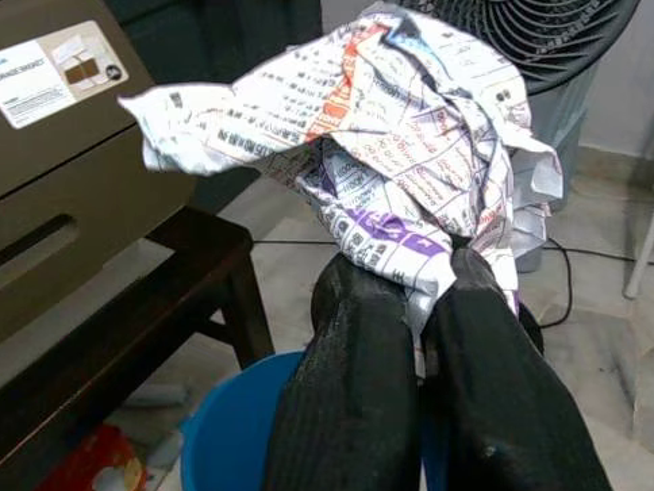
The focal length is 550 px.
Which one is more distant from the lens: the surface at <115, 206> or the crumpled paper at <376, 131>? surface at <115, 206>
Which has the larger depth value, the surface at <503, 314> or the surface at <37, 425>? surface at <37, 425>
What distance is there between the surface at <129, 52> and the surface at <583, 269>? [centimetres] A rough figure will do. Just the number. 93
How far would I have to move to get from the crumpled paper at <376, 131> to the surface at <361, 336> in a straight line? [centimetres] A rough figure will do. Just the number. 4
